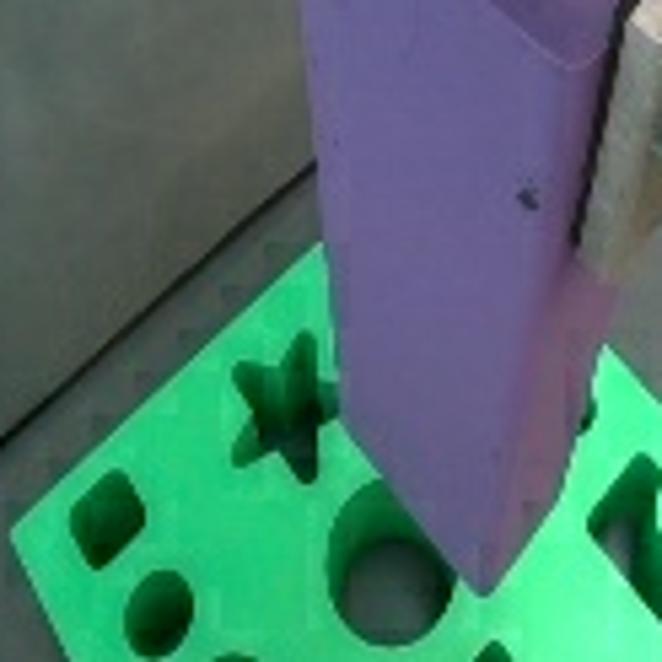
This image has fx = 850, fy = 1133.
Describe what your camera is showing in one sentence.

A large purple object with a pointed lower end is in front of a bright green board with holes of various shapes cut into it, which lies on a grey surface.

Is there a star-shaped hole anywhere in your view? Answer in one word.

Yes

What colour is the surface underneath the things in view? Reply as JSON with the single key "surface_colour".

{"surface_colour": "grey"}

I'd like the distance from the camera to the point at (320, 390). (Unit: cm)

38.0 cm

